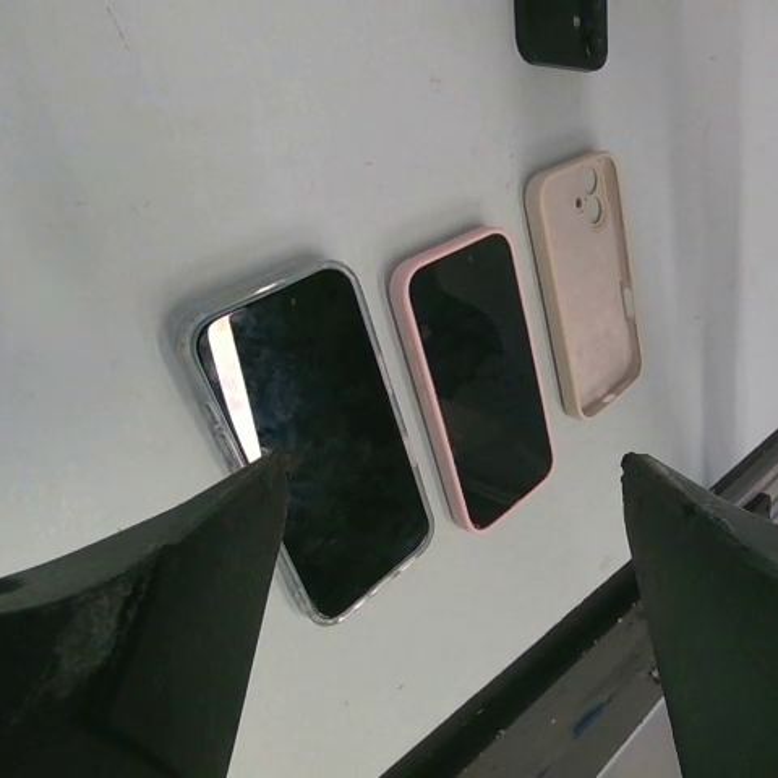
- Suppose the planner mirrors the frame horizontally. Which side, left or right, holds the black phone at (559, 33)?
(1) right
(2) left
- 2
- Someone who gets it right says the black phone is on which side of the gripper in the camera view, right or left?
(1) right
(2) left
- 1
